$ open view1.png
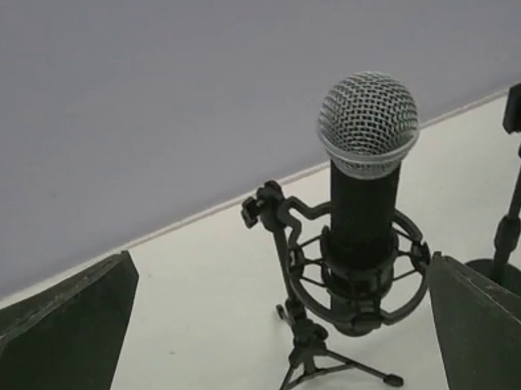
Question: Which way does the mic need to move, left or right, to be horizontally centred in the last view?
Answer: Left

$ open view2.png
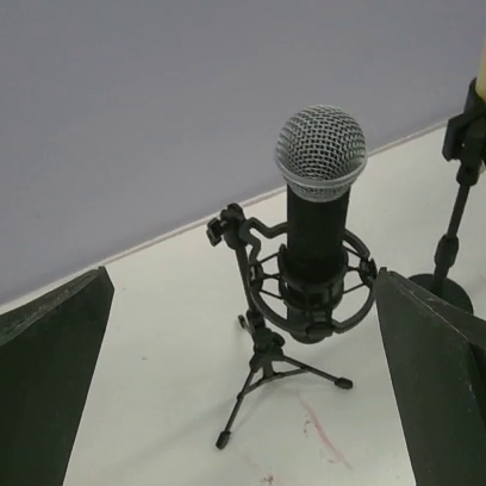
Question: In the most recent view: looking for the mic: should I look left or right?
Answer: Right

